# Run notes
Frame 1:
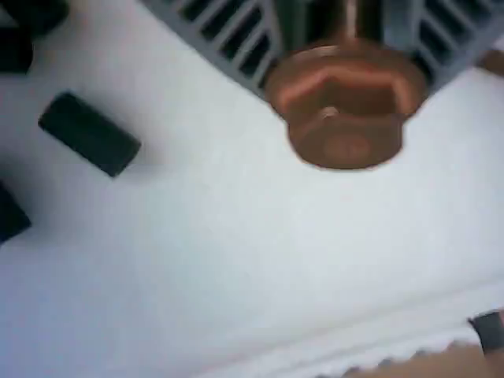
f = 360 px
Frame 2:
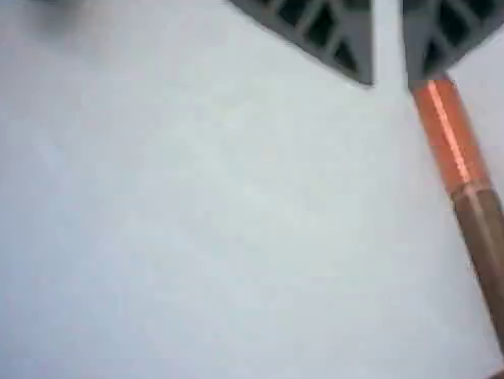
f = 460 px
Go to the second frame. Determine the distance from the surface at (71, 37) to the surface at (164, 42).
roughly 3.8 cm
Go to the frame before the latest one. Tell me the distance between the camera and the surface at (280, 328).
roughly 23.8 cm
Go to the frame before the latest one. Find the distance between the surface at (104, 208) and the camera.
roughly 24.2 cm
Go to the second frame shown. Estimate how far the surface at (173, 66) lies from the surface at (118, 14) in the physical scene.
roughly 3.0 cm
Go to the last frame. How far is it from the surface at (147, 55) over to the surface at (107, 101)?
roughly 2.6 cm
